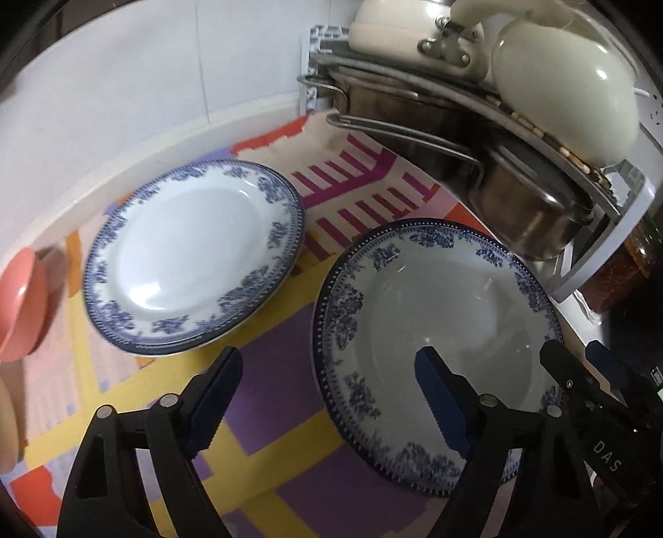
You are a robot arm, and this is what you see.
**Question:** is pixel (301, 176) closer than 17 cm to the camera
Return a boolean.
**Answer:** False

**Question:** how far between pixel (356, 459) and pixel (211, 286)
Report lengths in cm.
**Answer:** Around 14.9 cm

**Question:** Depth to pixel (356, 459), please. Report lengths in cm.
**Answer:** Around 11.9 cm

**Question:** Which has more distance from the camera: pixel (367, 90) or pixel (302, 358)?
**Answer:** Pixel (367, 90)

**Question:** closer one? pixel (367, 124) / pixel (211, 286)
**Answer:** Pixel (211, 286)

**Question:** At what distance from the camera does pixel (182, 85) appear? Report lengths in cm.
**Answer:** Around 18.9 cm

